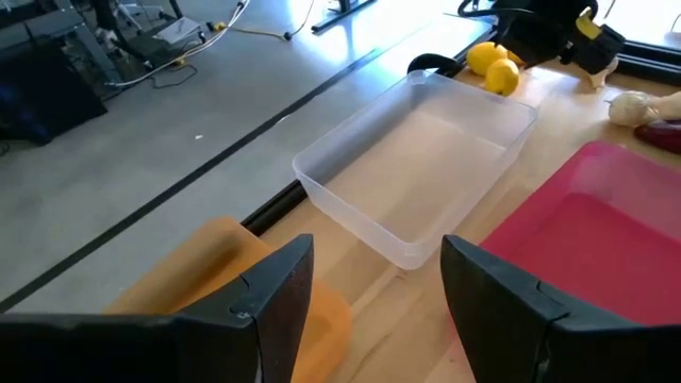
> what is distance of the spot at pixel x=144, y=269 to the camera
1.46 metres.
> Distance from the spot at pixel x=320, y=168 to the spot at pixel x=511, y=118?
0.26 metres.
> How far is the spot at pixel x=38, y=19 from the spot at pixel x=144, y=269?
1.84 metres.
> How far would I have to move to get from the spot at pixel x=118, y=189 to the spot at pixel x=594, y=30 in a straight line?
2.06 metres.
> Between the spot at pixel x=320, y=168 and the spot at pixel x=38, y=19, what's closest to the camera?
The spot at pixel x=320, y=168.
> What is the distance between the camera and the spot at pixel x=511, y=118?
0.45 metres.
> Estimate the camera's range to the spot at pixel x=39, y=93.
2.08 metres.
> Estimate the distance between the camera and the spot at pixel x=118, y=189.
1.81 metres.
